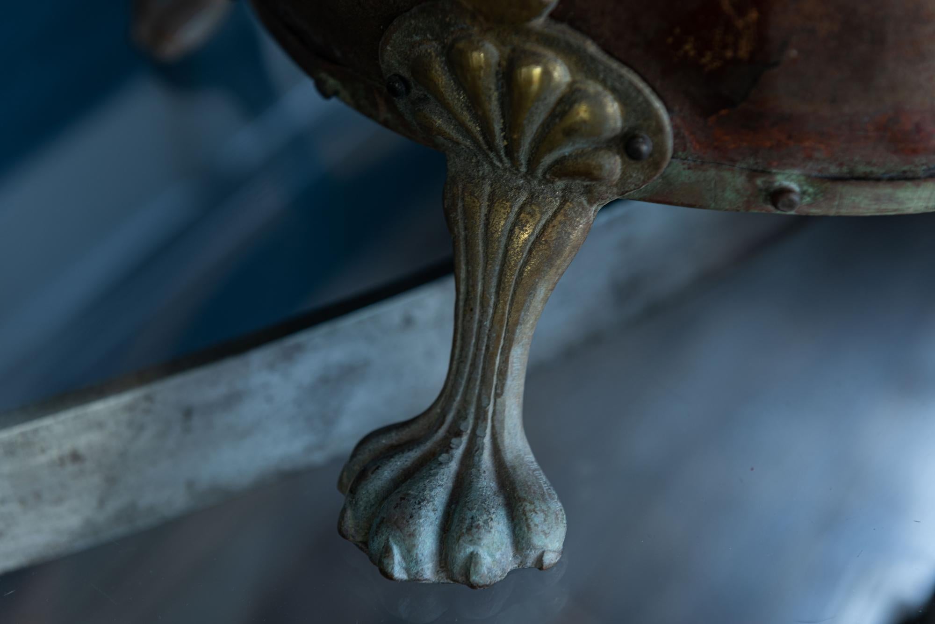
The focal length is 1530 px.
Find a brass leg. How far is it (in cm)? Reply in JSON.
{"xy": [474, 419], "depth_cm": 17.7}
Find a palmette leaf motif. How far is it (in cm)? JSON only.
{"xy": [520, 110], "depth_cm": 15.9}
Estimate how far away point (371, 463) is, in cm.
18.1
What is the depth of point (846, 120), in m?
0.15
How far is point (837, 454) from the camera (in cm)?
20.3
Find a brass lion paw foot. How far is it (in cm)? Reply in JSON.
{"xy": [450, 499], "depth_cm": 17.5}
